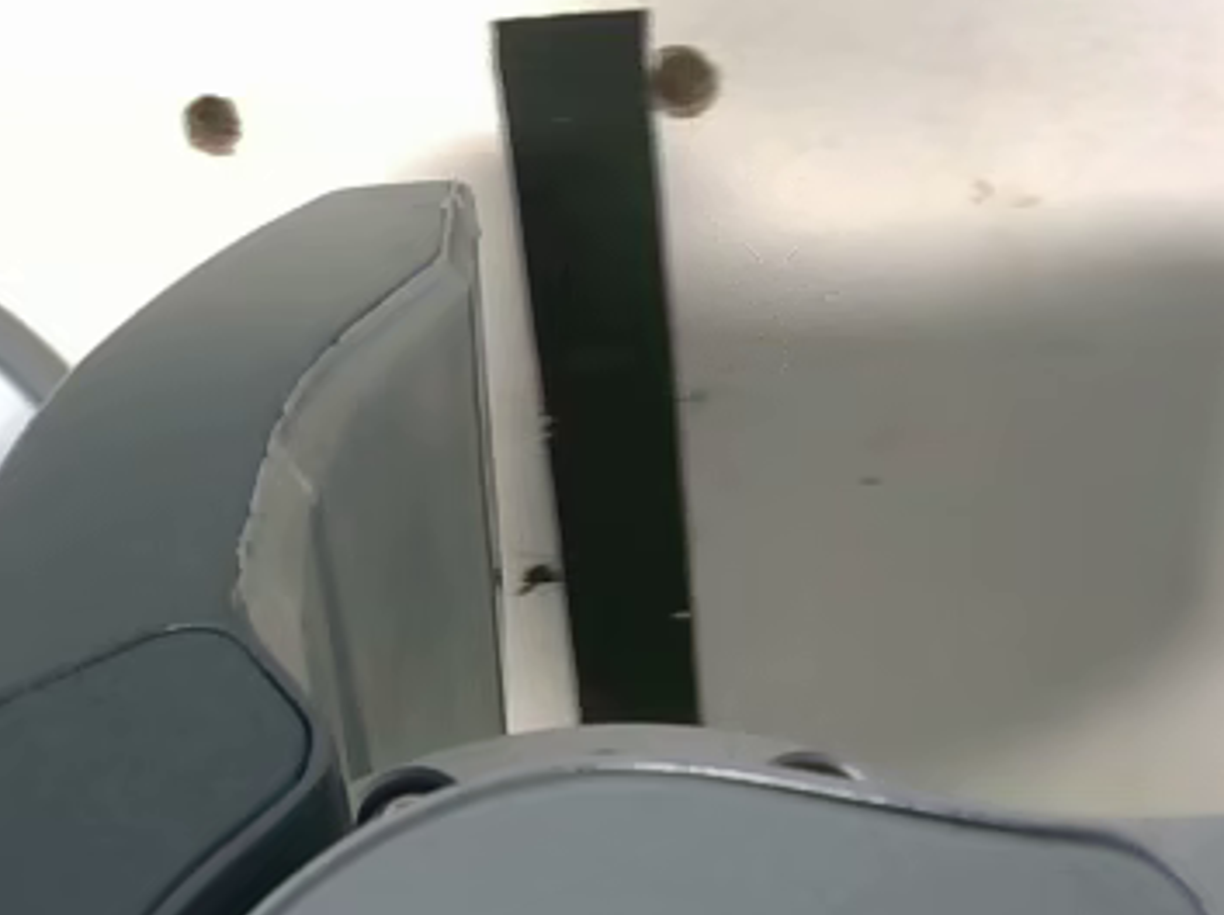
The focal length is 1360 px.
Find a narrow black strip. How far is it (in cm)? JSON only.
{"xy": [573, 74], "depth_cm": 17.7}
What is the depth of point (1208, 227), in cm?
17.0
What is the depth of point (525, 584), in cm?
21.1
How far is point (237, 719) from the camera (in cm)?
7.0
